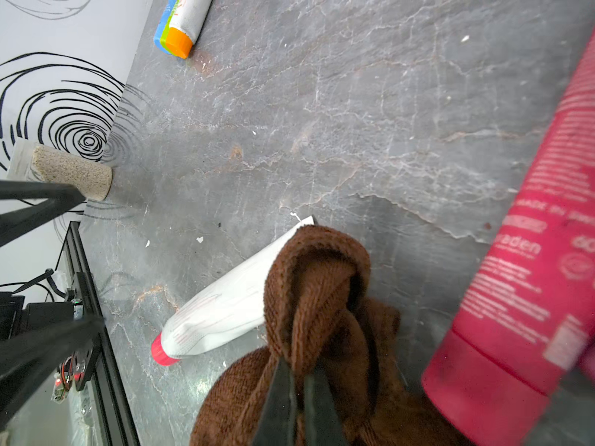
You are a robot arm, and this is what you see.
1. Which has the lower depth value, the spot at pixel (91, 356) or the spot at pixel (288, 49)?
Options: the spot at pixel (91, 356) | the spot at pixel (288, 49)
the spot at pixel (288, 49)
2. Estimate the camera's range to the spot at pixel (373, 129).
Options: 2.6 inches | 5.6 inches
5.6 inches
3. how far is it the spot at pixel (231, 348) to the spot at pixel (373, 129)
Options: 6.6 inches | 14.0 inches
6.6 inches
